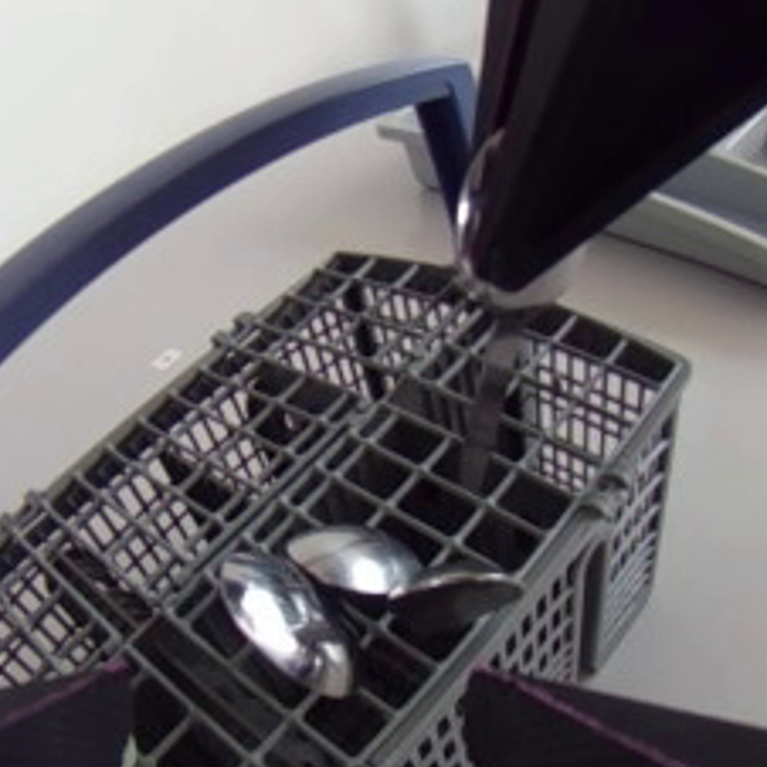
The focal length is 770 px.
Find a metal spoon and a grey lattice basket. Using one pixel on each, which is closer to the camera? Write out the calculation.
Metal spoon: at (269, 595), depth ≈ 15.4 cm
Grey lattice basket: at (300, 436), depth ≈ 23.1 cm
Comparison: 15.4 < 23.1
Answer: metal spoon
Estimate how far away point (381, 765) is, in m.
0.153
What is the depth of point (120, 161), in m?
0.707
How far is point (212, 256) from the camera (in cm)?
58.0
